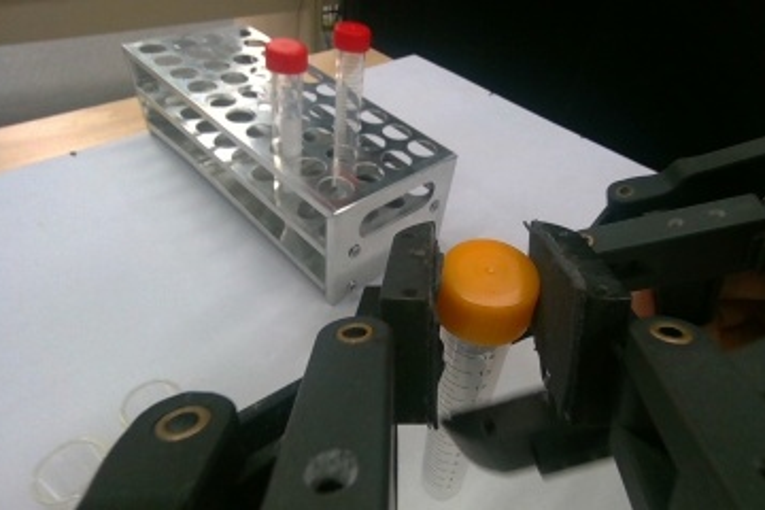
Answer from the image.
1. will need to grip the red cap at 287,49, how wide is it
1.9 centimetres
